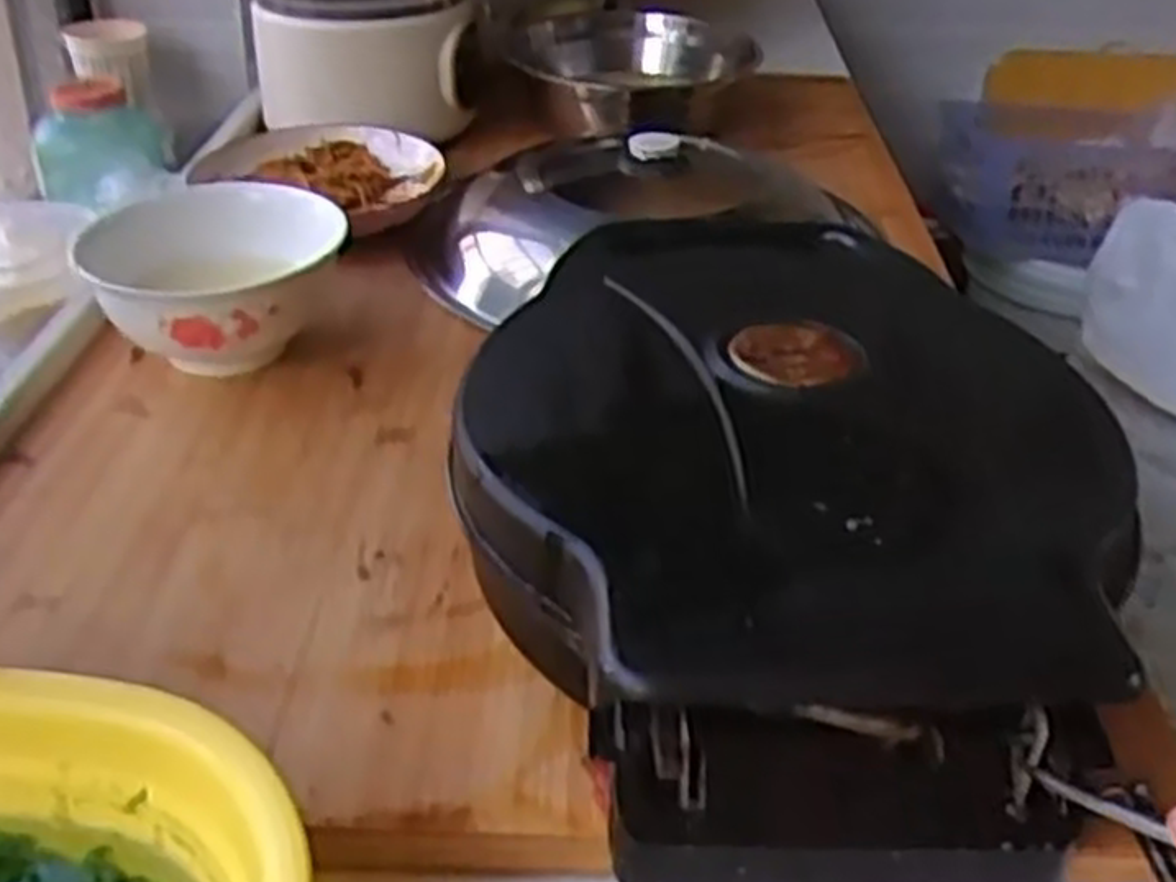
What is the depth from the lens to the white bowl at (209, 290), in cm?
74.1
